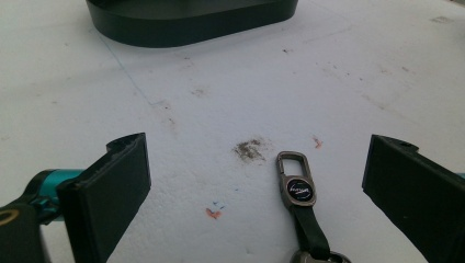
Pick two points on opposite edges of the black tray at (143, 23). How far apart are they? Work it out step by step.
Physical span ≈ 20.9 cm
Opposite edges: (94, 23), (270, 23)
Apparent span = 270 - 94 = 176 px
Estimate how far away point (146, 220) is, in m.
0.133
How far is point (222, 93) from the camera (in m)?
0.214
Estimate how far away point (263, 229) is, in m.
0.137
